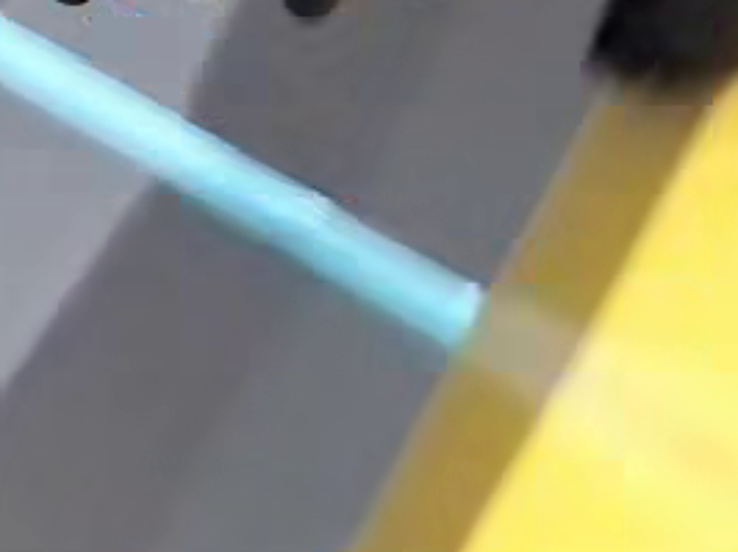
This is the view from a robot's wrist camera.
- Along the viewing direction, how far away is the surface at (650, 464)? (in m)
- about 0.279m
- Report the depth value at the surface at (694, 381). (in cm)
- about 27.7cm
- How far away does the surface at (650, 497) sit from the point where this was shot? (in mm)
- about 271mm
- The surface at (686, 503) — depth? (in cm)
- about 25.4cm
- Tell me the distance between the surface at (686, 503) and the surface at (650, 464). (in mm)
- about 26mm
